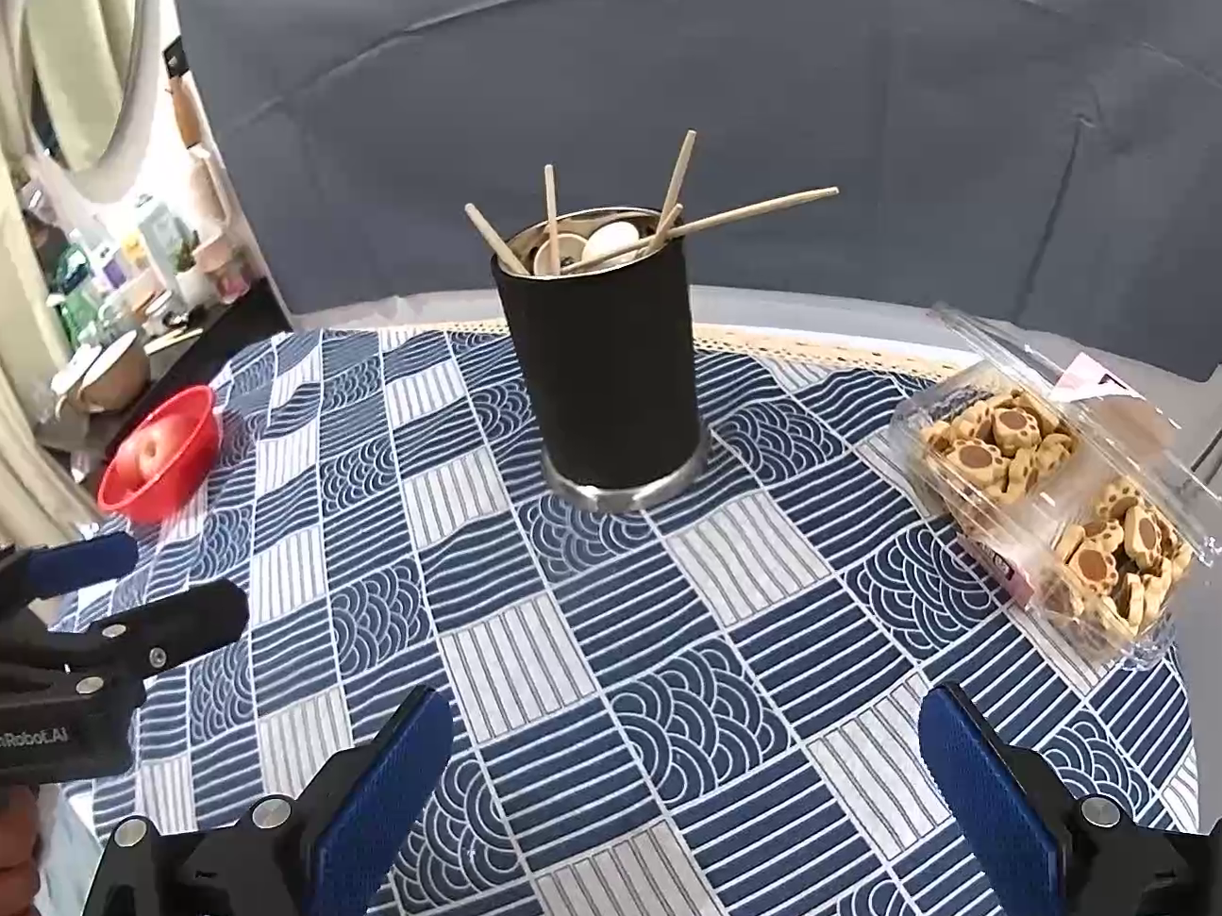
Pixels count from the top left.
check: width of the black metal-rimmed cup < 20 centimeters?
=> Yes
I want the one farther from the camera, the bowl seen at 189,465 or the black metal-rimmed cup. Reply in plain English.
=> Of the bowl seen at 189,465 and the black metal-rimmed cup, the one sitting further away is the bowl.
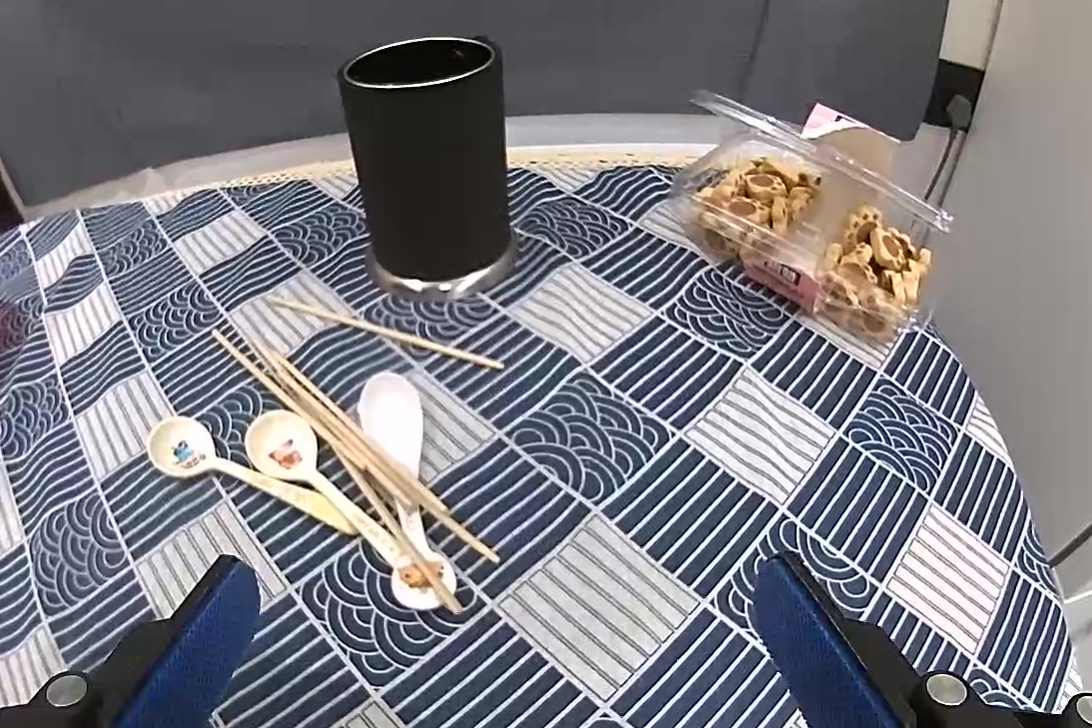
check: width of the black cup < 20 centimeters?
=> Yes
